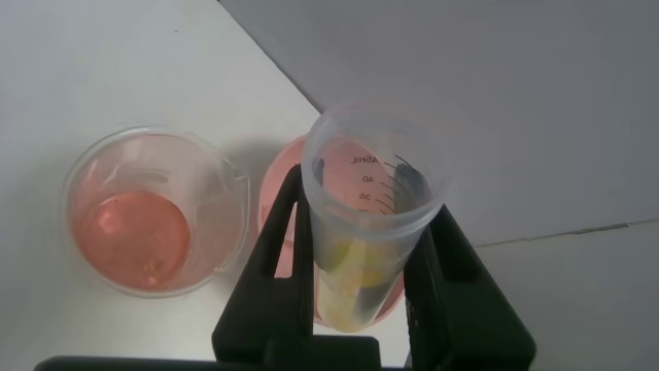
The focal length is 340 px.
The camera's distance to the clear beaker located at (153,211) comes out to 24.2 centimeters.
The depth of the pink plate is 25.4 centimeters.
